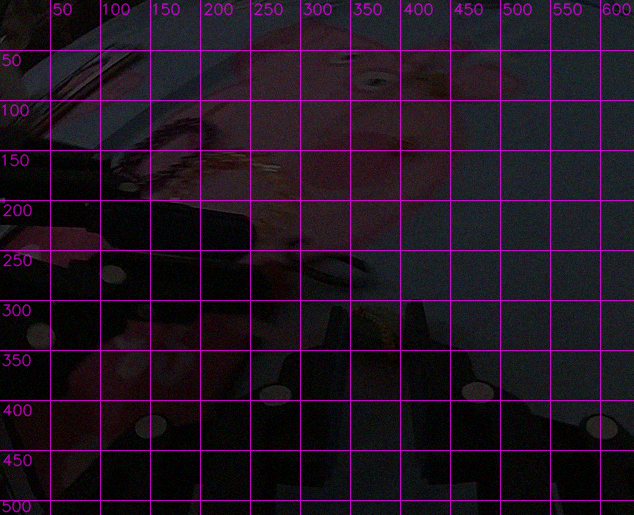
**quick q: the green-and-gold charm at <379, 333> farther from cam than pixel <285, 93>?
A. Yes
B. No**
B.

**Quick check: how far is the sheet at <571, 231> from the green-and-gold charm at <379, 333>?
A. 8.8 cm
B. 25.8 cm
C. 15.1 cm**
A.

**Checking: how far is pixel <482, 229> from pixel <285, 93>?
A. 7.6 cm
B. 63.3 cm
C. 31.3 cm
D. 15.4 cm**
D.

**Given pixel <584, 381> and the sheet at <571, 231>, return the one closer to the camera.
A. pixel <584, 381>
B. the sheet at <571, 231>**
A.

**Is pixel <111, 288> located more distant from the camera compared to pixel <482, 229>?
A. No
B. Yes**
A.

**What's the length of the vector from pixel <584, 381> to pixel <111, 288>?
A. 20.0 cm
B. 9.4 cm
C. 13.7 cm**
C.

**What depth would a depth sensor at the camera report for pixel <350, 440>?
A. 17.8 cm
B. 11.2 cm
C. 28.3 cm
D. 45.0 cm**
B.

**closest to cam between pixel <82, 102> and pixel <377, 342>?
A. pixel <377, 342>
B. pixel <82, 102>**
A.

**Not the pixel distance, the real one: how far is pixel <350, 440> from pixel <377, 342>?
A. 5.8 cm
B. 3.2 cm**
B.

